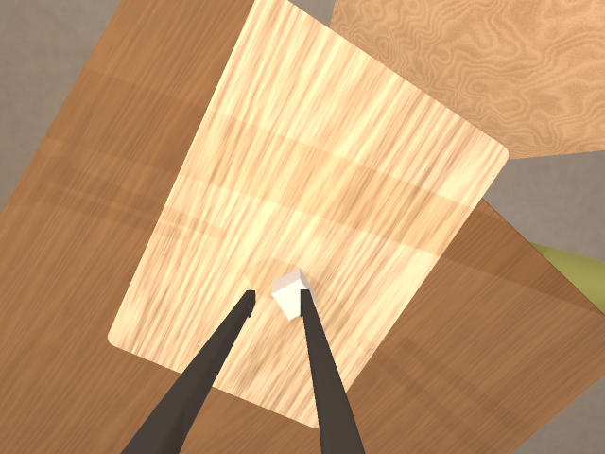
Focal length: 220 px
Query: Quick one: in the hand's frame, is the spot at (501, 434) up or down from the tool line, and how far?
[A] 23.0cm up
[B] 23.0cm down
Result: B
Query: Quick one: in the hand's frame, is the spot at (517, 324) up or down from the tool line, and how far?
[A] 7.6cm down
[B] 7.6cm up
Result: A
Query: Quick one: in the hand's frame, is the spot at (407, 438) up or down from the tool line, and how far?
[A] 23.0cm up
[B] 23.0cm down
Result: B
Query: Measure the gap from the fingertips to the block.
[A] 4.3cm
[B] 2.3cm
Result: A
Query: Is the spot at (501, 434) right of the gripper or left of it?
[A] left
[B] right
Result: B
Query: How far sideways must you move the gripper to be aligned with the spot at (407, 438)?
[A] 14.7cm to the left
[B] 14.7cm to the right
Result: B
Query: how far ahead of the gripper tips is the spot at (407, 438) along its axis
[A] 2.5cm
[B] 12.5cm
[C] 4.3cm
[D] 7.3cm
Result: D
